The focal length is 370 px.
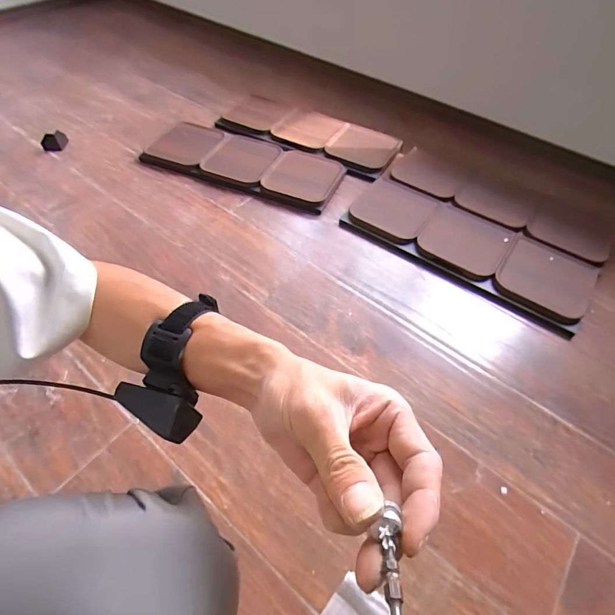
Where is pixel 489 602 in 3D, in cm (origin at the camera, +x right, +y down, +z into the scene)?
(24.8, 40.2, 50.2)

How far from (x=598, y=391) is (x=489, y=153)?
0.83m

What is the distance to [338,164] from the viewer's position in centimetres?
102.5

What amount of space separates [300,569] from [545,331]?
63.5cm

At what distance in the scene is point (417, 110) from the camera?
126.6cm

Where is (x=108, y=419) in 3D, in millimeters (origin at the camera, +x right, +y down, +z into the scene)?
(-343, 193, 635)

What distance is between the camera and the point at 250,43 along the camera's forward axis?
4.811 feet

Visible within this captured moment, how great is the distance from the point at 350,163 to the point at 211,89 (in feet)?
1.92

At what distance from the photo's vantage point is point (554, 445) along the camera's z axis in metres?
0.63

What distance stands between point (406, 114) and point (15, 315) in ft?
4.38

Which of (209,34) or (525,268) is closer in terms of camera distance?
(525,268)

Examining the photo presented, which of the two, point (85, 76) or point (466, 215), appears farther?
point (85, 76)

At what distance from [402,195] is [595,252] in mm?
461

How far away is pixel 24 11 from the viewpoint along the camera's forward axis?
1694 mm

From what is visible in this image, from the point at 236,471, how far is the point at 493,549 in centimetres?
40.2

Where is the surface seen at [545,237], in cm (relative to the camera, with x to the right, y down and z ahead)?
(56.3, -16.6, 87.2)

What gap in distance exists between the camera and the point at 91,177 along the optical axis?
1032mm

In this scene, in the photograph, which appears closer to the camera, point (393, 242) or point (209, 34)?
point (393, 242)

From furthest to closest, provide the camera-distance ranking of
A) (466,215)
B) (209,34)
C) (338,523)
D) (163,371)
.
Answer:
(209,34)
(466,215)
(163,371)
(338,523)

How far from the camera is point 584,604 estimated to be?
49.9cm

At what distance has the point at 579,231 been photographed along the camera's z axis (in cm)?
88.0

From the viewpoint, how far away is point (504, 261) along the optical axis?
0.83 m

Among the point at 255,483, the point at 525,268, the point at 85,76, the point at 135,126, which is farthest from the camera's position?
the point at 85,76
